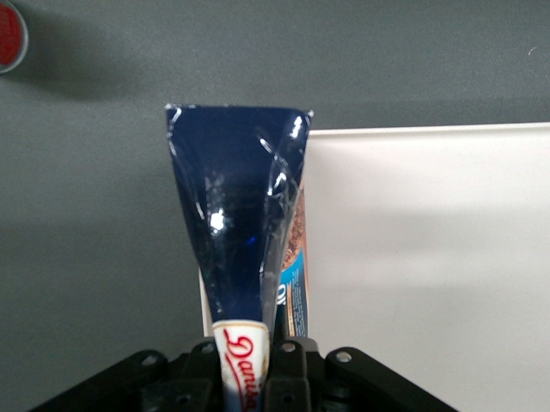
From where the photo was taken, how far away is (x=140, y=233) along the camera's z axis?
0.255m

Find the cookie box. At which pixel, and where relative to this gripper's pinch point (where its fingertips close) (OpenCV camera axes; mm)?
(236, 197), offset (1, -56, -70)

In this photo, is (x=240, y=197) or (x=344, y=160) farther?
(x=344, y=160)

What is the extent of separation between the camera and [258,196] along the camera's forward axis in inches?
3.70

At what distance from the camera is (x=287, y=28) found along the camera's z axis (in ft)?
0.753

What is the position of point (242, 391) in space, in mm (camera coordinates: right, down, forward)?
(-10, 54, 98)

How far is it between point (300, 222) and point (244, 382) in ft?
0.274

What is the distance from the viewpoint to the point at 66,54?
0.234m

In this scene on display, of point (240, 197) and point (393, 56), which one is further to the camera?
point (393, 56)

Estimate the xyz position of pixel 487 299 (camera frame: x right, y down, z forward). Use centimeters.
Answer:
(16.4, 7.0, 25.8)

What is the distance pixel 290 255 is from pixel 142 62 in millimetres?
181

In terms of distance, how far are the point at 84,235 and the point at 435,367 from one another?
29.7 centimetres

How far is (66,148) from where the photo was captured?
0.804 feet

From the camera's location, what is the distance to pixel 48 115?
0.241m

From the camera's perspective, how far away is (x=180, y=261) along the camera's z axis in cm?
25.8

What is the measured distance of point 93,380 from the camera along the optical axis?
0.328ft

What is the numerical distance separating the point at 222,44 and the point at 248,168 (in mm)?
175

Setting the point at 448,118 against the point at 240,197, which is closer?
the point at 240,197
